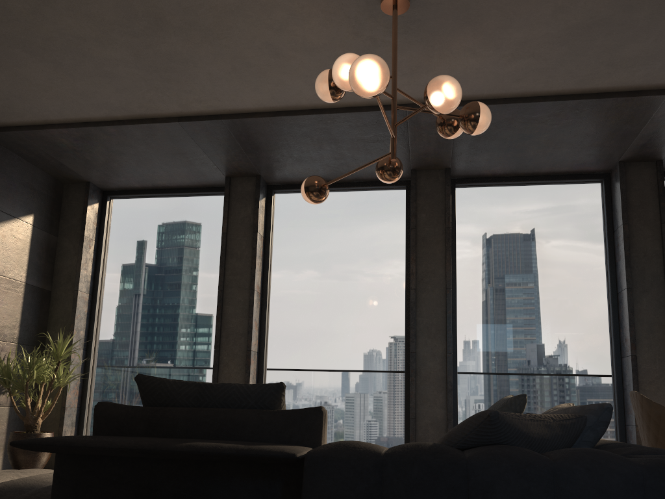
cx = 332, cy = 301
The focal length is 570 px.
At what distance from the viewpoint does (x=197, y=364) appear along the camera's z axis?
595 cm

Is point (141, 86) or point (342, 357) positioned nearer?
point (141, 86)

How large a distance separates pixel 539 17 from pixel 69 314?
16.7 feet

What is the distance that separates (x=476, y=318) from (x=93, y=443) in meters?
4.47

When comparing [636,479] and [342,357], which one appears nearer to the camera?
[636,479]

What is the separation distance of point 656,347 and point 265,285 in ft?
12.1

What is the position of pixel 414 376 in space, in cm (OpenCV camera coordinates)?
(75, 68, 528)

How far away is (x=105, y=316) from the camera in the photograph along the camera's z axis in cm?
622

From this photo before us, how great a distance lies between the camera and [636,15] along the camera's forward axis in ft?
11.3

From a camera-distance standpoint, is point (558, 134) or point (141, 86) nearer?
point (141, 86)

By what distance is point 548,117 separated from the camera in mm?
4572

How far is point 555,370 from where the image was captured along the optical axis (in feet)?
17.6

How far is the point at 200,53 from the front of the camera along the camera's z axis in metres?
3.95

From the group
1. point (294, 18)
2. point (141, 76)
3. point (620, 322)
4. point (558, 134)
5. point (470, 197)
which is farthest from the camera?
point (470, 197)

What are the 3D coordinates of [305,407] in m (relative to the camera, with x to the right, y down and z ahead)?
(-0.27, 1.04, 5.69)

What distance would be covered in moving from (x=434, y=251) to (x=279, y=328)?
1.74 meters

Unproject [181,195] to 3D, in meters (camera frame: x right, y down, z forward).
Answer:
(-1.67, -1.18, 6.33)

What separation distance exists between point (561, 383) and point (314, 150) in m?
3.15

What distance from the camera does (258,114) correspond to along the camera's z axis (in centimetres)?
472

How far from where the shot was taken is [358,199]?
599 centimetres

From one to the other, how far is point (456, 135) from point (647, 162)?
107 inches

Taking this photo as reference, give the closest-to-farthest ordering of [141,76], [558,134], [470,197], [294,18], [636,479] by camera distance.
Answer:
[636,479] → [294,18] → [141,76] → [558,134] → [470,197]

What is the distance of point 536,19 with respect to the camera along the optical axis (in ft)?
11.5
